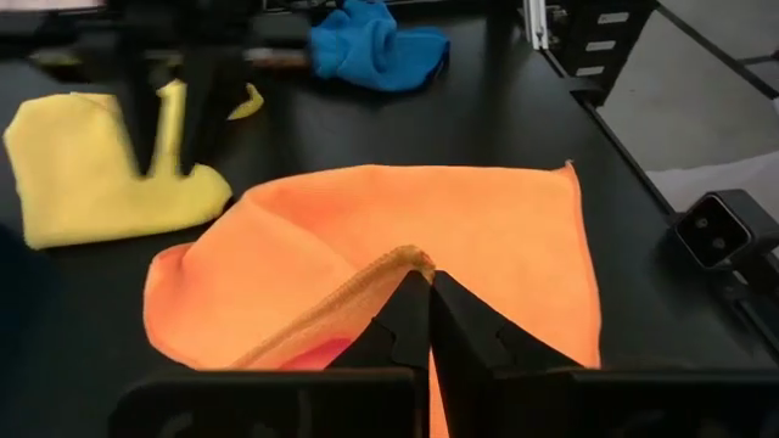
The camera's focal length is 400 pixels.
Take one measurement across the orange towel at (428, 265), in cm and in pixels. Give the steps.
Actual size: about 31.4 cm
Edge pixels: (151, 267), (590, 265)
Apparent size = sqrt((590 - 151)^2 + (267 - 265)^2) = 439 px
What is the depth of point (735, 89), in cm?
178.3
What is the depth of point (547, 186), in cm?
32.0
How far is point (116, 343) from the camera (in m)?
0.257
